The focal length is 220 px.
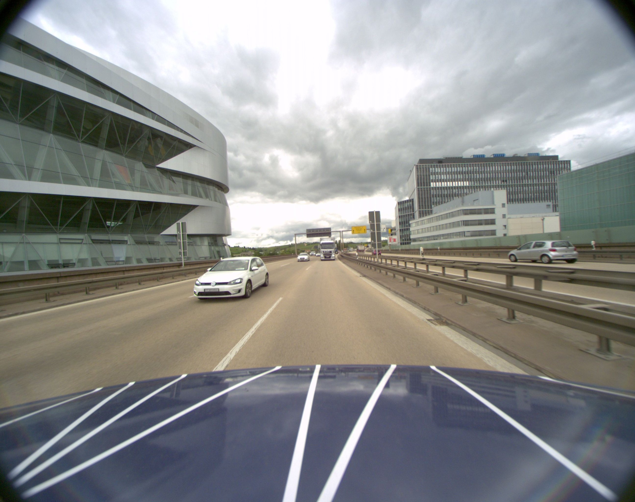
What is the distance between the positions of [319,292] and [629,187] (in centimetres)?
5665

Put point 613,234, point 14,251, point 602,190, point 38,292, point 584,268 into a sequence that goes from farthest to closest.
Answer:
point 602,190
point 14,251
point 613,234
point 584,268
point 38,292

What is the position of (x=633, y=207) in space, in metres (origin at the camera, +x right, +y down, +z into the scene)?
(48.96, -7.16, 34.66)

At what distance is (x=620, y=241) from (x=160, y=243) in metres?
60.1

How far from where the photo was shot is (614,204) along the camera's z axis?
36825 mm

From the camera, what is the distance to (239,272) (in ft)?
27.3

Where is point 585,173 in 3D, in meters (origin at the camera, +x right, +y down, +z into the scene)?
(47.98, -14.36, 40.07)

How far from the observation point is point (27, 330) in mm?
5475

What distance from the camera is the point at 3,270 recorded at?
26623mm

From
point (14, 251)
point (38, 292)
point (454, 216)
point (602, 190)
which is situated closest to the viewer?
point (38, 292)

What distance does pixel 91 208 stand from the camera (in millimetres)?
33940

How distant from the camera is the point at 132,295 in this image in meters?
9.93

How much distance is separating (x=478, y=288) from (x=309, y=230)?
219 ft

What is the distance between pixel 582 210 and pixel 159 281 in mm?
65337

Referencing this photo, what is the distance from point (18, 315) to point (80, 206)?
123 ft

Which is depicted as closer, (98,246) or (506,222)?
(98,246)

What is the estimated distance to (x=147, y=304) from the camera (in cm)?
806

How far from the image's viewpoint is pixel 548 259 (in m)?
13.7

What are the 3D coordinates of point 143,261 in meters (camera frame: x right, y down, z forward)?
(-32.07, 1.50, 40.88)

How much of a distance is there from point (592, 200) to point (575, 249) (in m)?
44.8

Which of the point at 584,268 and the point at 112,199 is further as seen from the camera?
the point at 112,199

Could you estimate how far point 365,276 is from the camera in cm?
1321

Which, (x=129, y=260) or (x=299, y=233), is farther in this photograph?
(x=299, y=233)
